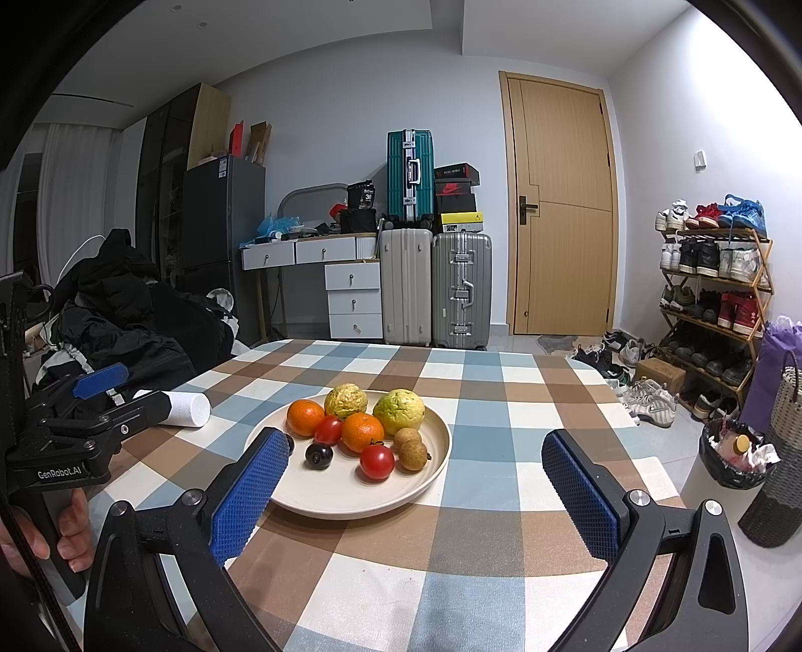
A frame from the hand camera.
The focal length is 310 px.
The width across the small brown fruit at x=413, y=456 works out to 3 cm.
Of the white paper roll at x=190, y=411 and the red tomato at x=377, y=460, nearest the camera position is the red tomato.
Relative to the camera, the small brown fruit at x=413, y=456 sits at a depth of 25 cm.
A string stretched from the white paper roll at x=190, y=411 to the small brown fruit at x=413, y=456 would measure 27 cm.
